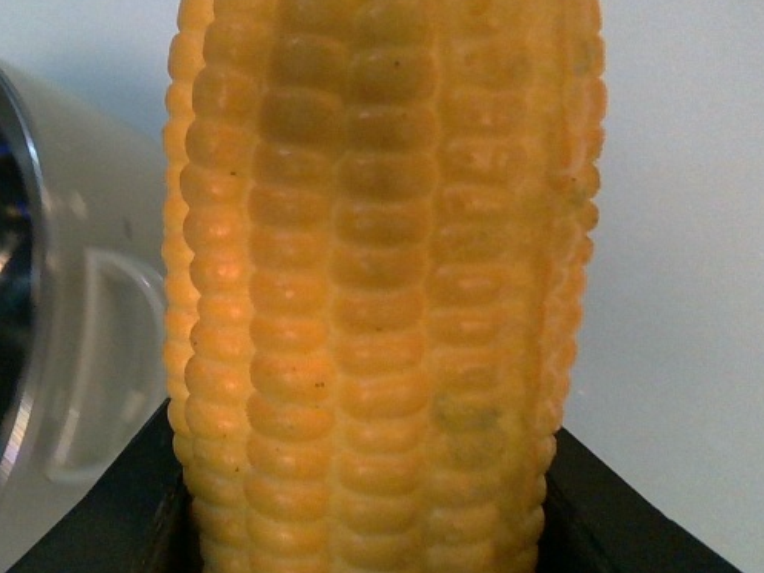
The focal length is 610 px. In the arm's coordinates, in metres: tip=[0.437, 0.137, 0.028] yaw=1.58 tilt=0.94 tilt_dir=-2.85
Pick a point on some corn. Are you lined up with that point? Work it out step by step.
Corn: at (385, 255)
Spot straight below the gripper: (340, 370)
Gap right in the picture ≈ 0.016 m
Gap up in the picture ≈ 0.005 m
Picture right, in the arm's axes = (cos(yaw), sin(yaw)) = (cos(1.58), sin(1.58)) = (-0.009, 1.000)
Picture up, in the arm's axes = (-sin(yaw), cos(yaw)) = (-1.000, -0.009)
Move = gap right * picture right + gap up * picture up = 0.016 * (-0.009, 1.000) + 0.005 * (-1.000, -0.009) = (-0.005, 0.016) m
New position = tip + move = (0.437, 0.137) + (-0.005, 0.016) = (0.432, 0.153) m
Length of the move = sqrt((-0.005)^2 + 0.016^2) = 0.017 m
Lined up (within 0.02 m)? 0.017 < 0.02, so yes
